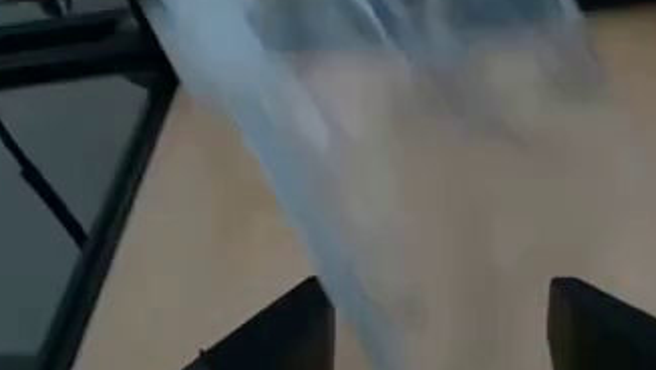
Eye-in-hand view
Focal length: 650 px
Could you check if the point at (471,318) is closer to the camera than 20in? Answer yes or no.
yes
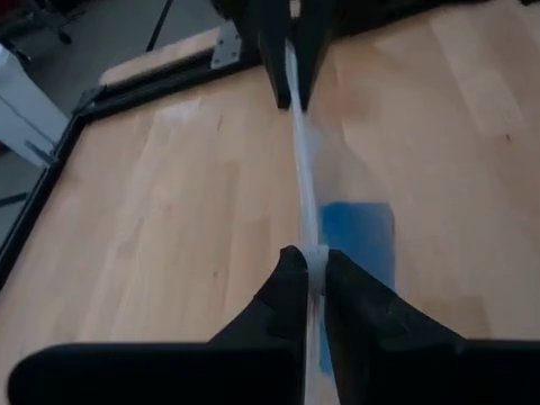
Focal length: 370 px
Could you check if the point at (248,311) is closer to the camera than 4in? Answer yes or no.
yes
